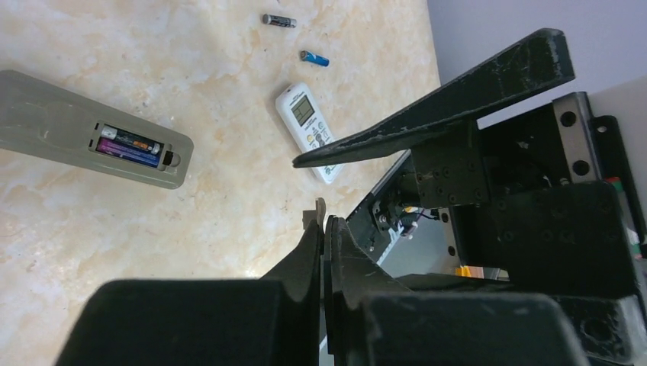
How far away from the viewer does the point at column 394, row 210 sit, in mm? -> 578 millimetres
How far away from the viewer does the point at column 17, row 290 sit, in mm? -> 226 millimetres
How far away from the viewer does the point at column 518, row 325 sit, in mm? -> 32 millimetres
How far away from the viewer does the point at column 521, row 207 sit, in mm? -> 145 millimetres
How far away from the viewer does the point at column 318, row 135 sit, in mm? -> 408 millimetres
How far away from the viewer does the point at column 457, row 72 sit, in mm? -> 741 millimetres
